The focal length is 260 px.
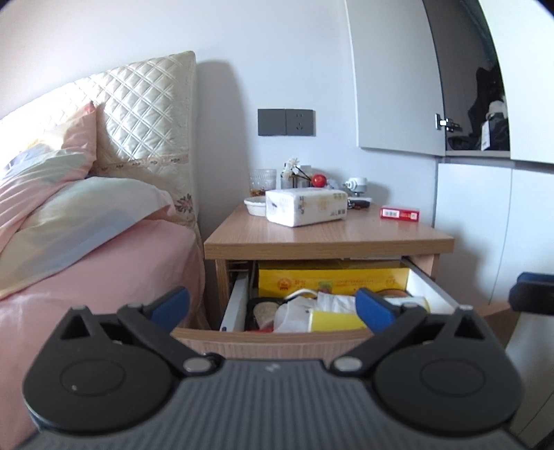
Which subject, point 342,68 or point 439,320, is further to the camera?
point 342,68

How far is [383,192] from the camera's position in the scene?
81.8 centimetres

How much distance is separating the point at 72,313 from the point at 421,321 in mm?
136

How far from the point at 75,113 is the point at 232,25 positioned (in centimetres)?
58.1

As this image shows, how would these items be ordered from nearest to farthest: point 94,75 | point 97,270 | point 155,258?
point 97,270 < point 155,258 < point 94,75

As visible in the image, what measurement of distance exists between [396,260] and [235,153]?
1.834 feet

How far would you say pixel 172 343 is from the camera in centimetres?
6.9

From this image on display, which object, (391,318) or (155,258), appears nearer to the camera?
(391,318)

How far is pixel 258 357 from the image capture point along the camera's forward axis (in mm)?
191

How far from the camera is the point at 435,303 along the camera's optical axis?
326mm

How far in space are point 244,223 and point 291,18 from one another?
2.438 feet

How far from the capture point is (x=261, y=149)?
76.9 centimetres

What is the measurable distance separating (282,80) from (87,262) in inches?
28.79

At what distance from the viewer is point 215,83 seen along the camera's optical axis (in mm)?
709

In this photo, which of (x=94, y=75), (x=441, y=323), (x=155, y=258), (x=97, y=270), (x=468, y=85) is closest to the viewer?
(x=441, y=323)

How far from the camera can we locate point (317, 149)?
30.58 inches

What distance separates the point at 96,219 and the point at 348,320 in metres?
0.404

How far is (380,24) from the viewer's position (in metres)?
0.636

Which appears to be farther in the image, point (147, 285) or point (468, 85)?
point (468, 85)

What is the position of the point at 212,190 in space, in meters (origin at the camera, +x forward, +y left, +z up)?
(0.790, 0.198, 0.125)

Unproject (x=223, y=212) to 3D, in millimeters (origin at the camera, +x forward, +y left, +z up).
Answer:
(808, 166, 56)

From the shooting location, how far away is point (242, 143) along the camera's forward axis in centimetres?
76.1

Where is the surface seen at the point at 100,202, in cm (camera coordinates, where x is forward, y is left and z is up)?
(36.4, 29.9, 4.7)
